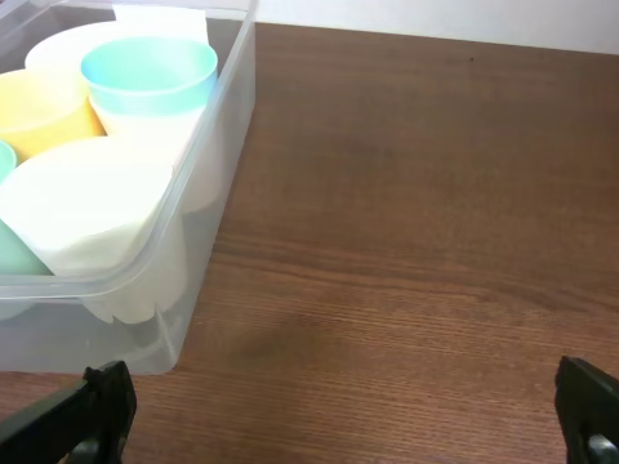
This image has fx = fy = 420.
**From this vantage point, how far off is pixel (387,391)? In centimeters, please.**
22.7 cm

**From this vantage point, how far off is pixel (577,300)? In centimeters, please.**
26.6 cm

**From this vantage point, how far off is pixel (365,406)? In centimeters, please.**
22.2 cm

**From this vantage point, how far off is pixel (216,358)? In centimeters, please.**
24.2 cm

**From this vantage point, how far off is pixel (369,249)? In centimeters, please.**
29.7 cm

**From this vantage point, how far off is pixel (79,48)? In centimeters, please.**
35.6 cm

